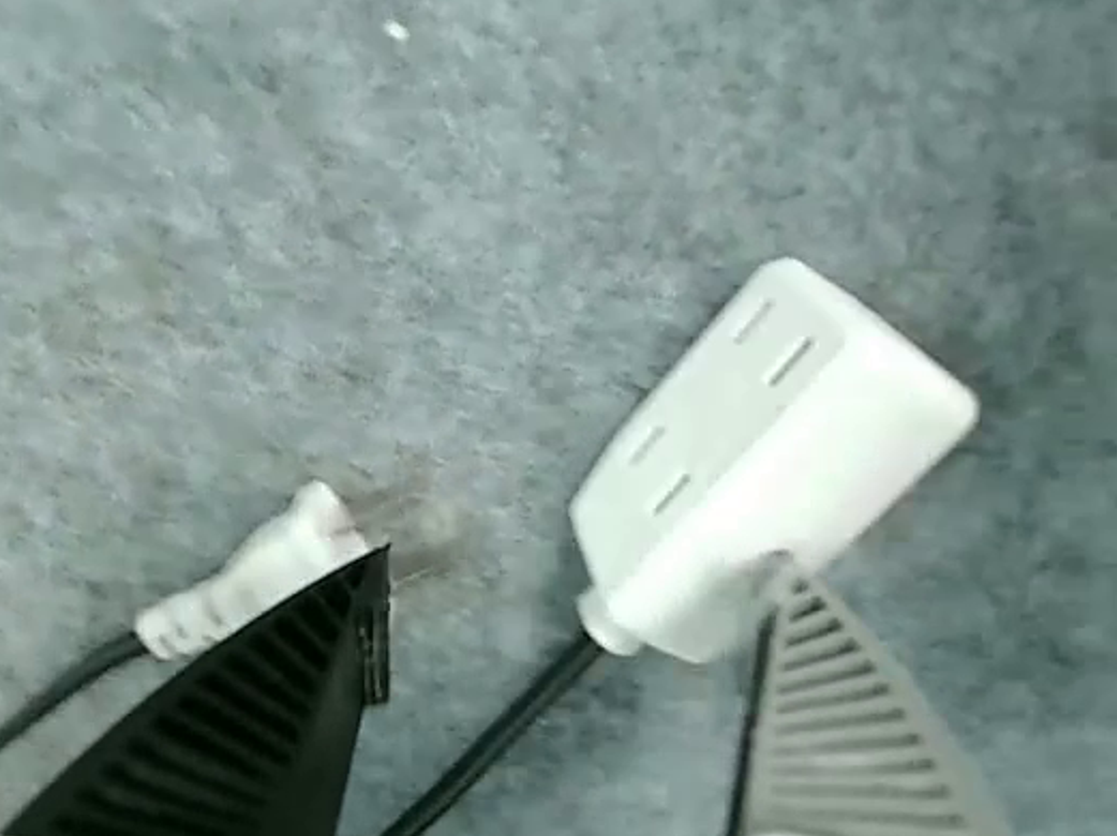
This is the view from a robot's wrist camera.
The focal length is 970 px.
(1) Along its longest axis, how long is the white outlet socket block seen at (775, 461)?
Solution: About 51 mm
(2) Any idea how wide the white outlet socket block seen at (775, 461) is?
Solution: About 33 mm
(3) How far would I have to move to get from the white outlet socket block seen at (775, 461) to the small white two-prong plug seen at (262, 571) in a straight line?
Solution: About 75 mm
